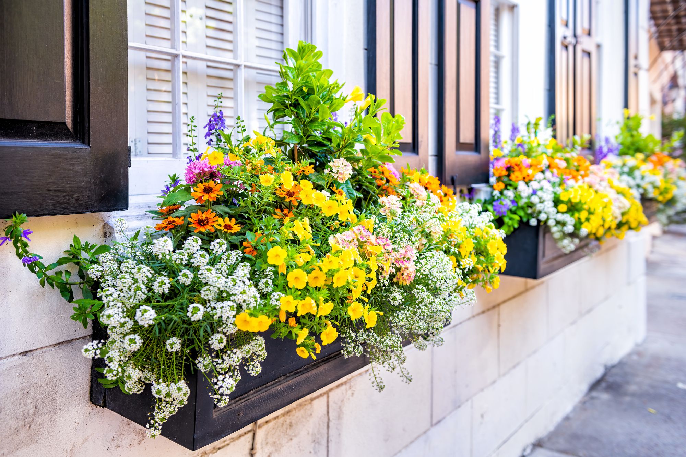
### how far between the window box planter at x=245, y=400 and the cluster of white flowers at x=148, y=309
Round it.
about 0.3 metres

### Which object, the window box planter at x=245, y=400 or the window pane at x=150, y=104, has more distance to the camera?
the window pane

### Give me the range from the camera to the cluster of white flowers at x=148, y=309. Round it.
about 1.1 metres

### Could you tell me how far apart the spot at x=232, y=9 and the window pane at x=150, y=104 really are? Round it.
about 0.3 metres

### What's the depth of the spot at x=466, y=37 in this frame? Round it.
about 2.4 metres

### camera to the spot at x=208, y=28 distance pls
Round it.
about 1.7 metres

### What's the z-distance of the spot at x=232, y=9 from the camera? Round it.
about 1.7 metres

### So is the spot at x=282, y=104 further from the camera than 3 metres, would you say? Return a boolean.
false

